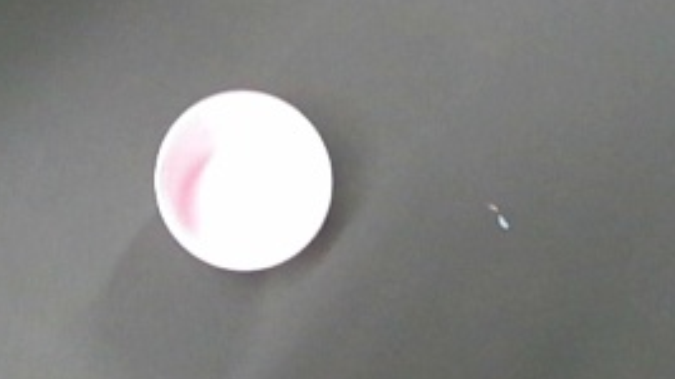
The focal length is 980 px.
Question: Determine the physical width of the small pale-pink tapered plastic cup at x=243, y=180.
Answer: 7.8 cm

Question: What depth does the camera see the small pale-pink tapered plastic cup at x=243, y=180 at?
Answer: 45.4 cm

